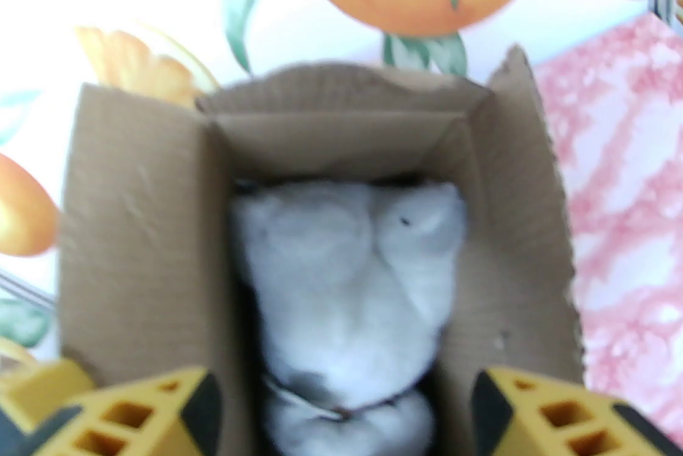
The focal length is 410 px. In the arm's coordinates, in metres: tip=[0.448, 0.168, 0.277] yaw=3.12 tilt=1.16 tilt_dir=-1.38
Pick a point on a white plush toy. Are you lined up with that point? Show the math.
White plush toy: pixel (366, 454)
Spot straight below the gripper: (492, 422)
Offset right in the image ≈ -0.045 m
Offset up in the image ≈ -0.017 m
Image right, in the arm's axes = (cos(yaw), sin(yaw)) = (cos(3.12), sin(3.12)) = (-1.000, 0.022)
Image up, in the arm's axes = (-sin(yaw), cos(yaw)) = (-0.022, -1.000)
Move = offset right × image right + offset up × image up = -0.045 × (-1.000, 0.022) + (-0.017) × (-0.022, -1.000) = (0.045, 0.016) m
New position = tip + move = (0.448, 0.168) + (0.045, 0.016) = (0.493, 0.184) m
Distance to move = √(0.045² + 0.016²) = 0.048 m
Lined up (within 0.02 m)? 0.048 ≥ 0.02, so no
